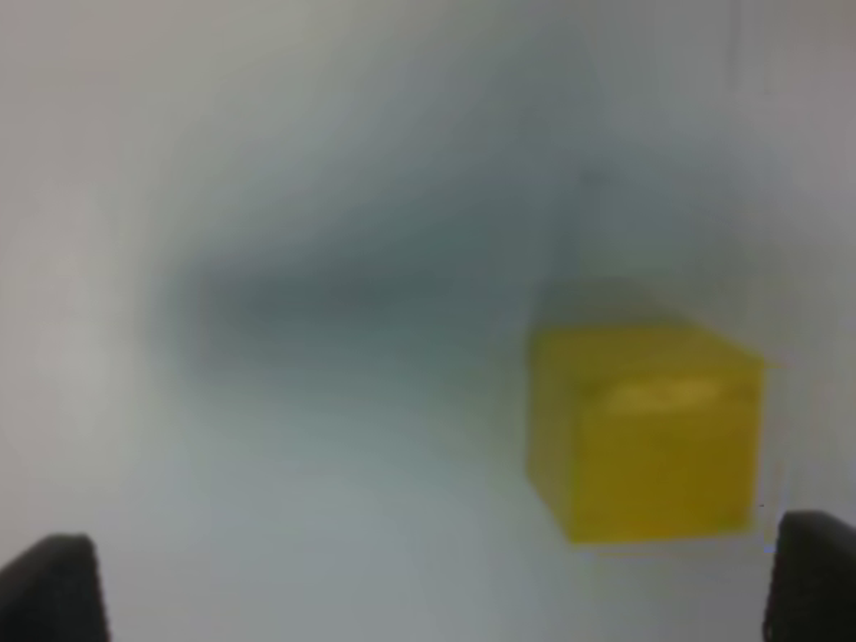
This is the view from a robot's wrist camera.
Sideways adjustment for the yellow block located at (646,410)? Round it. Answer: right: 2 inches
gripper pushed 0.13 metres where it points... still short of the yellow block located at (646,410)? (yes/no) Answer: no
